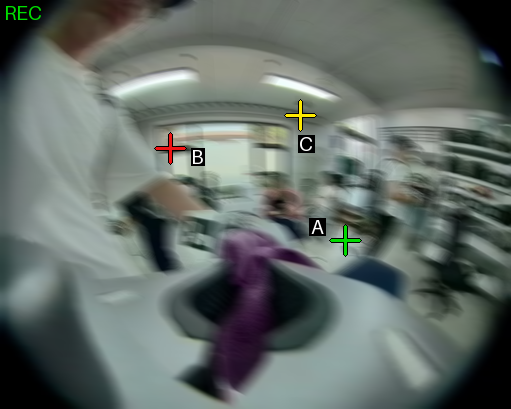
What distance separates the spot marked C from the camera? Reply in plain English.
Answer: In camera coordinates, the spot marked C has a depth of 317 centimeters.
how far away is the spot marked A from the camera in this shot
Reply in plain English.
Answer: In this image, the depth of the spot marked A is roughly 188 centimeters.
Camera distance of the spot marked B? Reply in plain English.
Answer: The camera is separated from the spot marked B by 285 centimeters.
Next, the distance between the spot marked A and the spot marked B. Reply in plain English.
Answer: The segment joining the spot marked A and the spot marked B has a length of 470 centimeters.
